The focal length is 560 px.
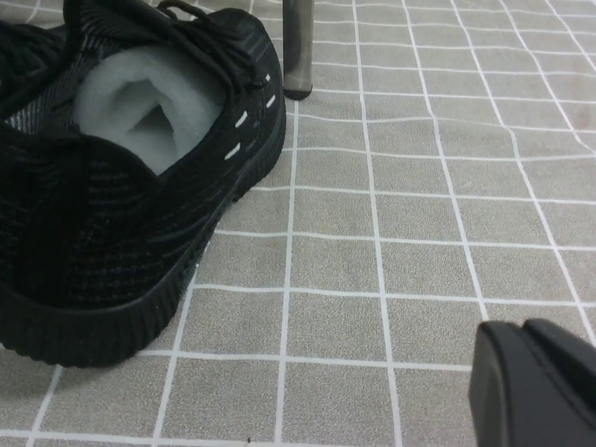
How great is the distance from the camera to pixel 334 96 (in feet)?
1.375

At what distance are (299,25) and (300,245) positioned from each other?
16.7 centimetres

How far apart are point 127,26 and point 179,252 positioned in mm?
107

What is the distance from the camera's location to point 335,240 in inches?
12.19

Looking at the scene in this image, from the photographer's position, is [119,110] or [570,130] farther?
[570,130]

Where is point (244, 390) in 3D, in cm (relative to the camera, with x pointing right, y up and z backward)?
(-2.3, -7.2, -24.1)

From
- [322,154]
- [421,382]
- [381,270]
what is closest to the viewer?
[421,382]

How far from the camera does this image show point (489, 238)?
1.035 ft

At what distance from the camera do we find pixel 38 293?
0.224 meters

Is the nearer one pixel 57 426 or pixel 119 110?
pixel 57 426

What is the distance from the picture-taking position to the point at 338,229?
31.6 cm

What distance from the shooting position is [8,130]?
0.692ft

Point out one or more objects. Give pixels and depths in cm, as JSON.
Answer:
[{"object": "grid-lined grey cloth", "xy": [441, 186], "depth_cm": 34.7}]

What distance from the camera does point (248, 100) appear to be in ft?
0.957

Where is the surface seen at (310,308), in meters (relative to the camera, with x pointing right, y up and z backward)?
(0.006, -0.042, -0.275)

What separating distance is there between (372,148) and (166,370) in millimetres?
201

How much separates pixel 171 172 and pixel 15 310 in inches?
3.29

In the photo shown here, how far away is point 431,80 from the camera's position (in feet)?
1.442
